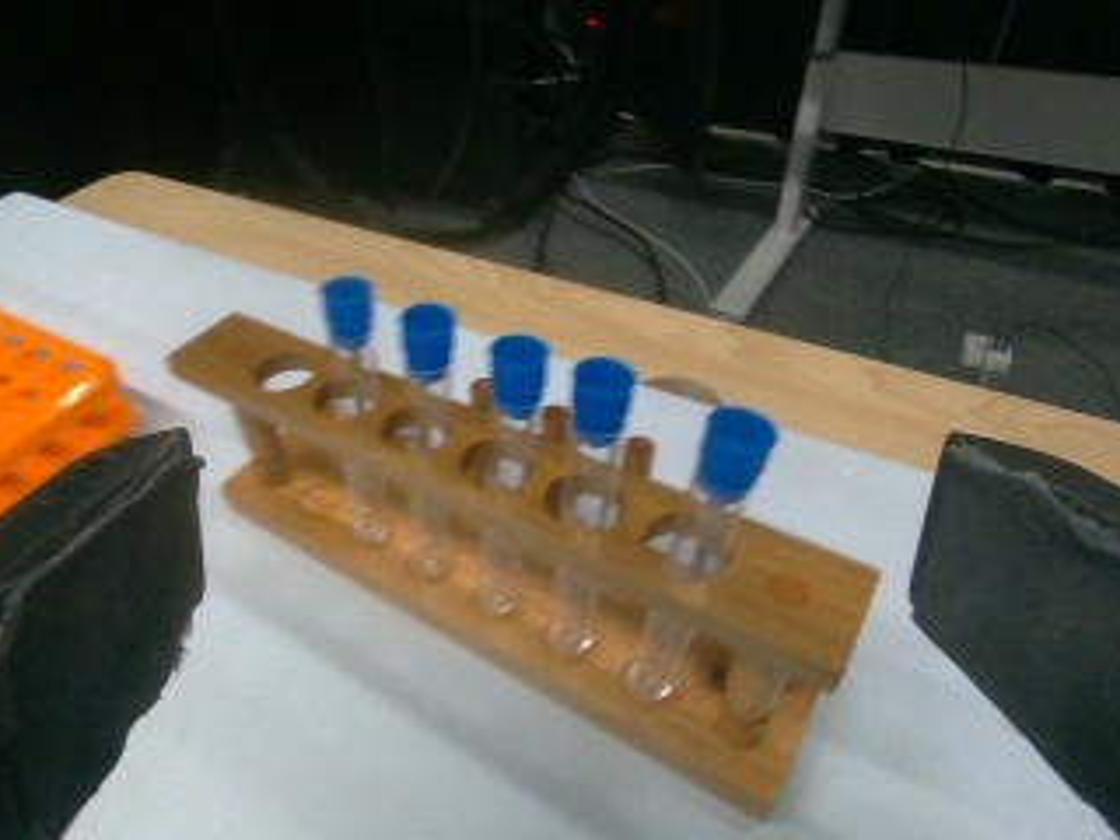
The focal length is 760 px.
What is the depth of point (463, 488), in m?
0.221
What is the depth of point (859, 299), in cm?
148.7
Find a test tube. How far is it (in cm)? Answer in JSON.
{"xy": [740, 439], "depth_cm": 17.1}
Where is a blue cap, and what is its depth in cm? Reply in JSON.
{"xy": [519, 351], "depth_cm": 20.3}
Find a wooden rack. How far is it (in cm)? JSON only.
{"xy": [775, 617], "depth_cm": 18.2}
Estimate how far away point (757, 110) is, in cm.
201.0
